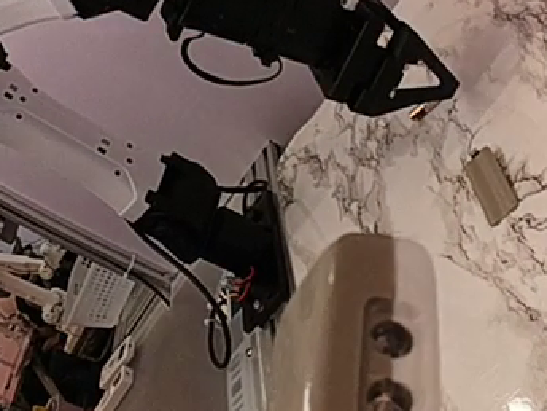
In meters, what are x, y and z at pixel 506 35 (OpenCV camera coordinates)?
(0.185, -0.133, 0.393)

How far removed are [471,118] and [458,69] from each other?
66 mm

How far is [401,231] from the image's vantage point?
40.8 centimetres

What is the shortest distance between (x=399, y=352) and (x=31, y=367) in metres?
3.869

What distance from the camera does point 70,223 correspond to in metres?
0.832

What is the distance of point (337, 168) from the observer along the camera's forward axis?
21.88 inches

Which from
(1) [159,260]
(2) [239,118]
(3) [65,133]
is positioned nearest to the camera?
(3) [65,133]

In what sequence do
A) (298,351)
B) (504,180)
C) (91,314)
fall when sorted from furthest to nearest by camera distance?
1. (91,314)
2. (504,180)
3. (298,351)

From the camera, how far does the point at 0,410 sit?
2971 mm

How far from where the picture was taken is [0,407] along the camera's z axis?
306.7 centimetres

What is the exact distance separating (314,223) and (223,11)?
268 millimetres

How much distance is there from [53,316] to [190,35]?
0.977 metres

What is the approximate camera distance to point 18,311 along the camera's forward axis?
3.423 meters

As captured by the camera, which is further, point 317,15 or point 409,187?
point 409,187

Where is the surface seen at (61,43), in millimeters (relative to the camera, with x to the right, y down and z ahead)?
(-288, -210, 677)

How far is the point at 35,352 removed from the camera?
3.363m

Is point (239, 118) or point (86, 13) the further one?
point (239, 118)

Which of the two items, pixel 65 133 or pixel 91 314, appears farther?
pixel 91 314

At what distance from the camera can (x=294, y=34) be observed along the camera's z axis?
34.3 cm

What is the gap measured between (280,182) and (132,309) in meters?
0.527

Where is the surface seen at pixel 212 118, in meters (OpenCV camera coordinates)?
(-0.086, -0.120, 0.755)

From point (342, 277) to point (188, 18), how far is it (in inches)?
11.65

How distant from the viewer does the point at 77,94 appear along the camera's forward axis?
71.6 cm
